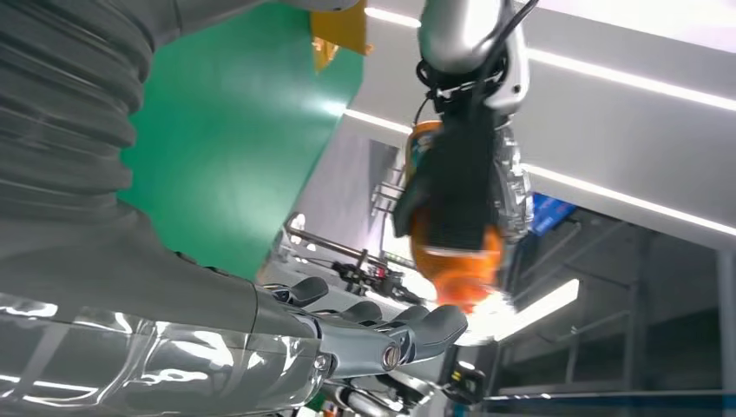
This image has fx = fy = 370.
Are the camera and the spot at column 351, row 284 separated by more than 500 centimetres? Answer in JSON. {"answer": false}
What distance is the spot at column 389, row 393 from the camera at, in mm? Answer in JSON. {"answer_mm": 1796}
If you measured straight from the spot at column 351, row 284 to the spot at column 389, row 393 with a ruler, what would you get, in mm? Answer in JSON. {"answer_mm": 565}
